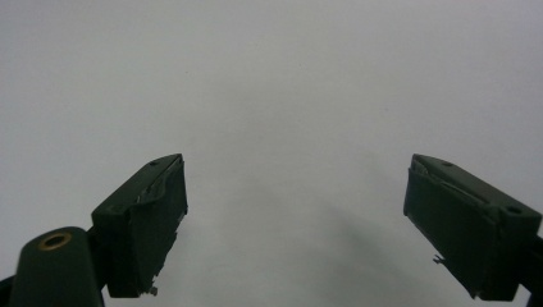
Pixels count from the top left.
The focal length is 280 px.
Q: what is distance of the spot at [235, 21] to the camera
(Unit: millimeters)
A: Around 186 mm
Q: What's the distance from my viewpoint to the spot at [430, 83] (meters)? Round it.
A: Around 0.17 m
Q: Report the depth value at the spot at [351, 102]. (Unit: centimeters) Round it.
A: Around 16 cm
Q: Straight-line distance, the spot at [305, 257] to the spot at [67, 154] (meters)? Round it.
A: Around 0.12 m
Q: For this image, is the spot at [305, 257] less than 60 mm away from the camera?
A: No
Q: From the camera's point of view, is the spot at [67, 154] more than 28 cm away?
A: No
